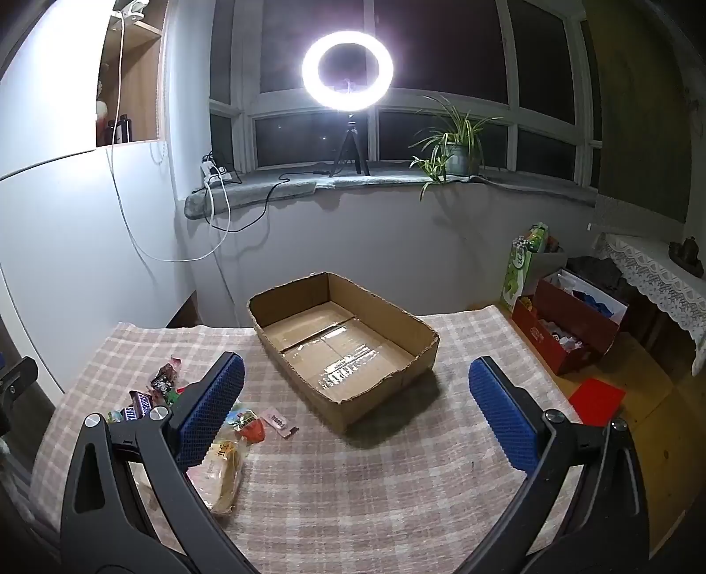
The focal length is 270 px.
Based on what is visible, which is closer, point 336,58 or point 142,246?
point 142,246

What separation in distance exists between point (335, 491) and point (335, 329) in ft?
0.860

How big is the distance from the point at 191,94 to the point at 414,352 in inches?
40.97

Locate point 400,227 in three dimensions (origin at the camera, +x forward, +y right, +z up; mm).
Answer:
(784, 134, 153)

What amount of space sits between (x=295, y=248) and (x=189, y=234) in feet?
1.189

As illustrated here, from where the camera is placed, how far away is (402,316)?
0.376 m

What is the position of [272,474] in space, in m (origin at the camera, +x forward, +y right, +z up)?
(0.217, -0.085, -0.201)

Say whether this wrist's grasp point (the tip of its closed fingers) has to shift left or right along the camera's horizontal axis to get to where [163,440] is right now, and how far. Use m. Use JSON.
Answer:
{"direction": "left", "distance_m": 0.053}

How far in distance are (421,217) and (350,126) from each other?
1.135 feet

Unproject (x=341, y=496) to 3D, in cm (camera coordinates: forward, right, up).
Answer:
(19.8, -1.3, -20.7)

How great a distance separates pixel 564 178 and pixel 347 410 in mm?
2127

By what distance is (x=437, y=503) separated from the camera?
18.2 centimetres

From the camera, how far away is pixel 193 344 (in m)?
0.398

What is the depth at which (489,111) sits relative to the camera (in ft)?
4.097

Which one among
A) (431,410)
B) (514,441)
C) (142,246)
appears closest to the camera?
(514,441)

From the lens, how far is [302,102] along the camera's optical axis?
1.215 meters

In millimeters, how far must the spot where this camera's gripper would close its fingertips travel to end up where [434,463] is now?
198

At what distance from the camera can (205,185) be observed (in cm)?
86.6

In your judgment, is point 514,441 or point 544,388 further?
point 544,388

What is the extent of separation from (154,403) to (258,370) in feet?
0.552

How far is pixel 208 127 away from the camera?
84.2 centimetres

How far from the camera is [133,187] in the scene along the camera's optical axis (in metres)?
0.489

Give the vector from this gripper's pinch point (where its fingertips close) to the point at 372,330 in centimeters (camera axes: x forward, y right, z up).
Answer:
(30.4, 2.7, -4.6)

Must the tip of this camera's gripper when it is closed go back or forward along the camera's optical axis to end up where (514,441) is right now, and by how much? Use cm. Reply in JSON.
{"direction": "back", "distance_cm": 6.5}

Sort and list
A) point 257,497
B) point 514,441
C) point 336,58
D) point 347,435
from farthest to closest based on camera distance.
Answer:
1. point 336,58
2. point 347,435
3. point 257,497
4. point 514,441

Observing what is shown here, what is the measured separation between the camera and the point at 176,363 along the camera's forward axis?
322 mm

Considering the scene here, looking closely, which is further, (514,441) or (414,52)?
(414,52)
